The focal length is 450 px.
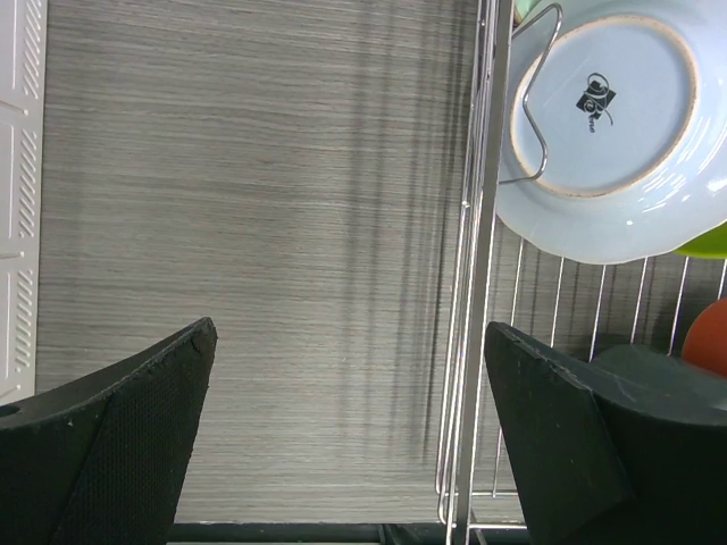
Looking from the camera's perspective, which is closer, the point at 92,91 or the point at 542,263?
the point at 92,91

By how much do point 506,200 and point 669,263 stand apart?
161 millimetres

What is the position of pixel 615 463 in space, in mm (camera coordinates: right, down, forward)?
(44, 33, 77)

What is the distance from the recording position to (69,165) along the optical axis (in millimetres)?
267

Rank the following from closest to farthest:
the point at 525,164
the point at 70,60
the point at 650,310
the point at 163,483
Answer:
the point at 163,483, the point at 525,164, the point at 70,60, the point at 650,310

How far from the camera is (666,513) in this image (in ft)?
0.221

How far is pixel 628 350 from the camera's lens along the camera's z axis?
0.973 feet

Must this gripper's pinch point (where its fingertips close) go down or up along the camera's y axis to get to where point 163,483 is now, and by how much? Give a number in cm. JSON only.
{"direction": "down", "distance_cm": 3.3}

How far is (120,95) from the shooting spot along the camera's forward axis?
26.6 cm

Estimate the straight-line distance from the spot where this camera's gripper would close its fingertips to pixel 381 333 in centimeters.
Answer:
15.5

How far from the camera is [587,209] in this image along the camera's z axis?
0.224 m

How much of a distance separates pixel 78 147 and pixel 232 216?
9.9 cm

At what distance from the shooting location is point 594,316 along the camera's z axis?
320mm

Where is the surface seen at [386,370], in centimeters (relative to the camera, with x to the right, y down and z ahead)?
(1.5, 6.5, 30.5)

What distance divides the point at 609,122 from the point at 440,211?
115mm

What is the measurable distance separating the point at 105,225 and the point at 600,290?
1.100 feet

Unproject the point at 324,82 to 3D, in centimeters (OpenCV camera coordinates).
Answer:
(-2.5, -12.1, 28.0)

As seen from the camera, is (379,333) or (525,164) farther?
(379,333)

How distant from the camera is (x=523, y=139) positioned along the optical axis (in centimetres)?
23.5

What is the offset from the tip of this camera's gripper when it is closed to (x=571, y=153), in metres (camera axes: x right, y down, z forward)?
(0.106, -0.078, 0.070)

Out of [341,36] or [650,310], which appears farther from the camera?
[650,310]

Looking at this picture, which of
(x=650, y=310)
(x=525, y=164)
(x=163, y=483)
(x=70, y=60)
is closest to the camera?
(x=163, y=483)

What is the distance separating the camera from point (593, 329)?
12.65 inches

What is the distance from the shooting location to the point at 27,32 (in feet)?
0.796

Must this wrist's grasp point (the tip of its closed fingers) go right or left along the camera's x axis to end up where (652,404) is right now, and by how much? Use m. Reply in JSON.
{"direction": "right", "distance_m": 0.054}

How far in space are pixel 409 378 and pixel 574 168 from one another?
6.66 inches

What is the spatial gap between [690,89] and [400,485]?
11.24 inches
